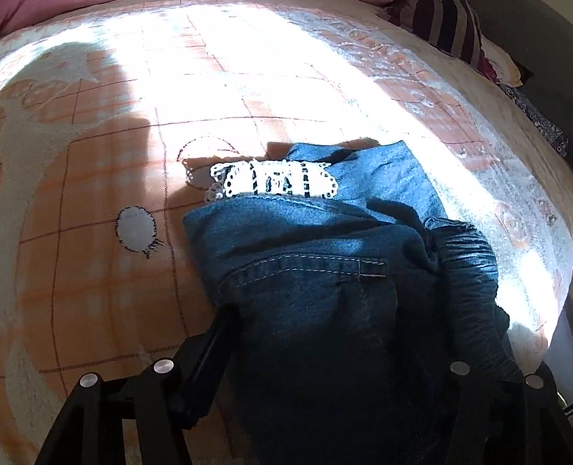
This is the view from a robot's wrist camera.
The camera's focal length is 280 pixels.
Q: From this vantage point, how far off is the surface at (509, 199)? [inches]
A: 10.4 in.
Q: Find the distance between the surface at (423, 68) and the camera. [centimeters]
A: 37.6 cm.
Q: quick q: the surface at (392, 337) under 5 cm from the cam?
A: No.
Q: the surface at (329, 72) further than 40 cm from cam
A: No.
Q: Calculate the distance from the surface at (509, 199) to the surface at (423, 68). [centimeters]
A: 27.1 cm.
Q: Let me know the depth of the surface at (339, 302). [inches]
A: 4.0 in.
